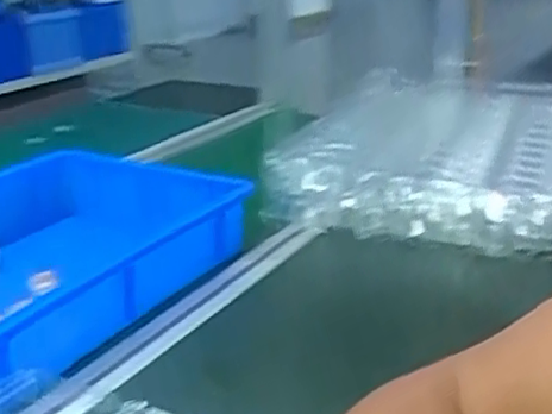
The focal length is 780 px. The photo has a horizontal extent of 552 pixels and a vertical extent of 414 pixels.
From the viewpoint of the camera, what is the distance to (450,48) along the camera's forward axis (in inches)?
51.00

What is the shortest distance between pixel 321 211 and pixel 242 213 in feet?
0.340

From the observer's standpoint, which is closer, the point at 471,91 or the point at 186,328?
the point at 186,328

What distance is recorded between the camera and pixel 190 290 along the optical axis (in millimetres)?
777

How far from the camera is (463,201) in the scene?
0.842m

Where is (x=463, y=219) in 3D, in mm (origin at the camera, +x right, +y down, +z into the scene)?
(203, 14, 839)

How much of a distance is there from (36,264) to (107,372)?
29.1 cm

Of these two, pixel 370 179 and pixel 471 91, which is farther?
pixel 471 91

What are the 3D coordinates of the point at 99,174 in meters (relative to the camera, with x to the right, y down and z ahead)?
(-0.218, -0.040, 0.963)

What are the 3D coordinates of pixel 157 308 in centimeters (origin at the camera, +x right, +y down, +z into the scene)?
(-11.3, 9.7, 74.7)

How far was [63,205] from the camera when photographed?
0.963m

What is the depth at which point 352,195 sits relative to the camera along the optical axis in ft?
2.904

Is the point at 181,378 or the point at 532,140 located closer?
the point at 181,378

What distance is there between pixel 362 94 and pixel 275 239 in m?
0.438

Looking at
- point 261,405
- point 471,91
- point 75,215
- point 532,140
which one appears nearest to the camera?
point 261,405

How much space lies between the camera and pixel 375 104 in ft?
3.915

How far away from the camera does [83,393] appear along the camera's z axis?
0.603 metres

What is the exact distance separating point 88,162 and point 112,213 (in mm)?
70

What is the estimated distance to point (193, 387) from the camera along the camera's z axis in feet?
2.301

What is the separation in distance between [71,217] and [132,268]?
30.4 centimetres

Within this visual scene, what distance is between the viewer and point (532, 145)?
1.132 metres

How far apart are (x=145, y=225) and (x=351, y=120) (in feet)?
1.132

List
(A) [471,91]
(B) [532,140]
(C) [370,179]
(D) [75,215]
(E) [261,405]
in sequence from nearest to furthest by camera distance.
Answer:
(E) [261,405] → (C) [370,179] → (D) [75,215] → (B) [532,140] → (A) [471,91]
